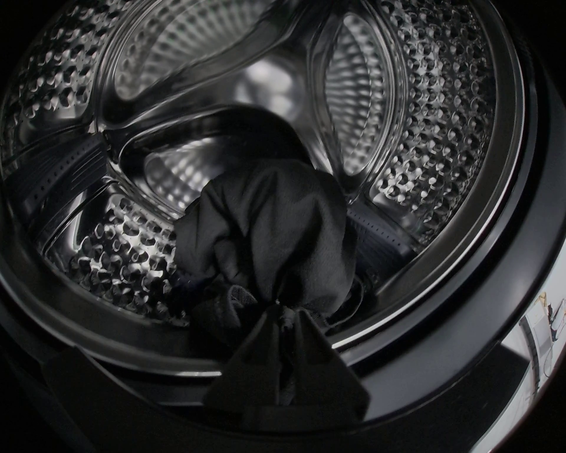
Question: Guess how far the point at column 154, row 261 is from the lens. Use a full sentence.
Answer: The estimated depth of the point at column 154, row 261 from the camera is 156 mm.

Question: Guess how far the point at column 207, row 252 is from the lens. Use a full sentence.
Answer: The estimated depth of the point at column 207, row 252 from the camera is 117 mm.

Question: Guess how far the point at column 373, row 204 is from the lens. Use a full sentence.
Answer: The estimated depth of the point at column 373, row 204 from the camera is 276 mm.

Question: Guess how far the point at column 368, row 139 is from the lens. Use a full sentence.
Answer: The estimated depth of the point at column 368, row 139 from the camera is 270 mm.

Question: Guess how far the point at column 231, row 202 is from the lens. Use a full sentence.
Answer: The estimated depth of the point at column 231, row 202 from the camera is 103 mm.

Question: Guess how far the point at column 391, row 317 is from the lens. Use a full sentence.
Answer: The estimated depth of the point at column 391, row 317 from the camera is 89 mm.

